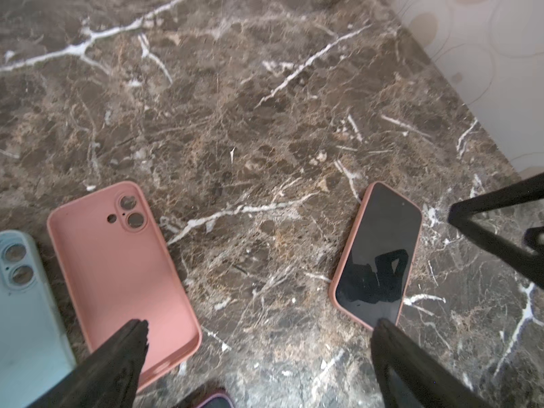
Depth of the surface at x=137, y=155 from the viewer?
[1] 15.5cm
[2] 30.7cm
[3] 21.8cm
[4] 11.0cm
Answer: 3
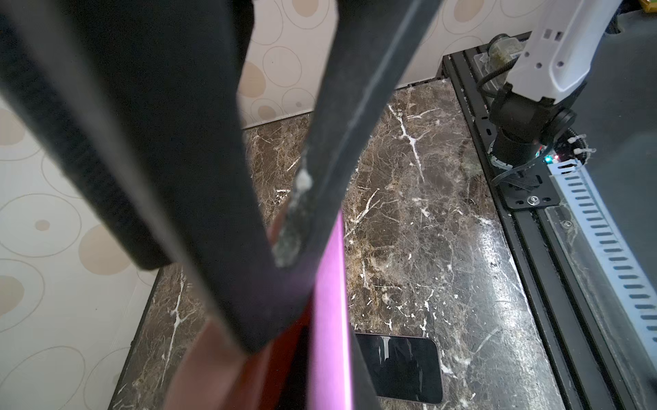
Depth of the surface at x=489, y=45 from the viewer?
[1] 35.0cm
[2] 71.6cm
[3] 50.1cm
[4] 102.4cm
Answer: 3
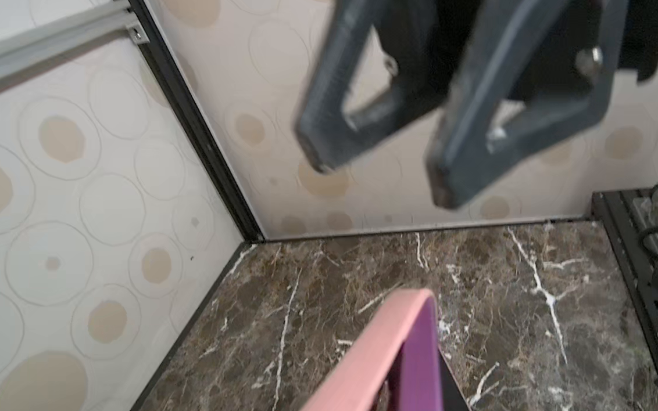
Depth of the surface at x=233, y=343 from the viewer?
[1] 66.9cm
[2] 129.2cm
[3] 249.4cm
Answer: 1
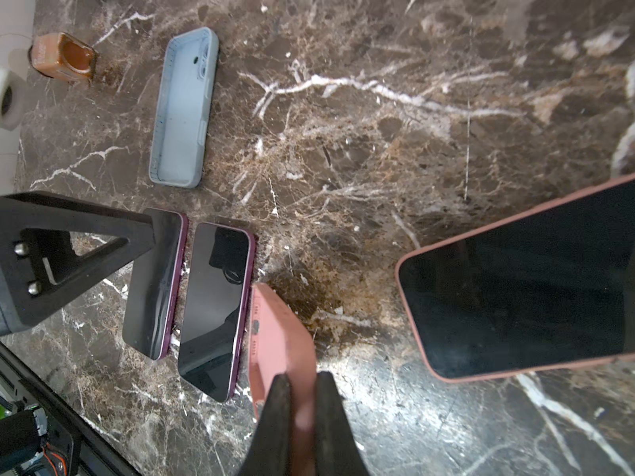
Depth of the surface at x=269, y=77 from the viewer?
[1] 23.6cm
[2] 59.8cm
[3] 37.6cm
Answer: 1
